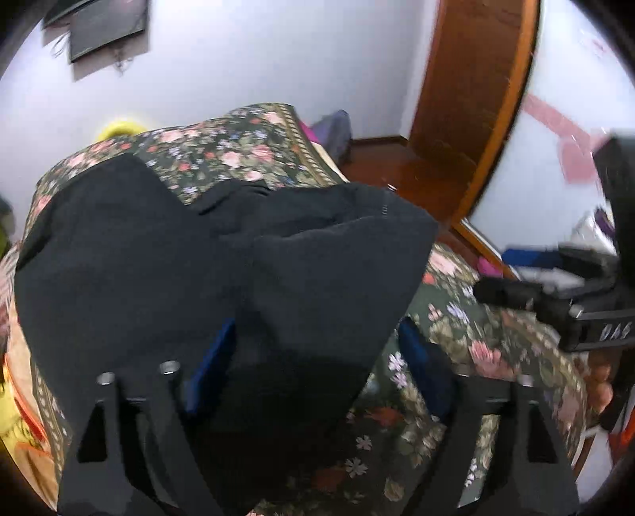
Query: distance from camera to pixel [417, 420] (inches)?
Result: 5.4
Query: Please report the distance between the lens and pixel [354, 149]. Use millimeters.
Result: 1759
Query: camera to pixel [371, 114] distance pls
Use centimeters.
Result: 159.9
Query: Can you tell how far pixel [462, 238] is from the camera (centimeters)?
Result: 116.2
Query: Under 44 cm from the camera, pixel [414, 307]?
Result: yes
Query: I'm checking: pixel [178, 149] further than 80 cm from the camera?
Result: no
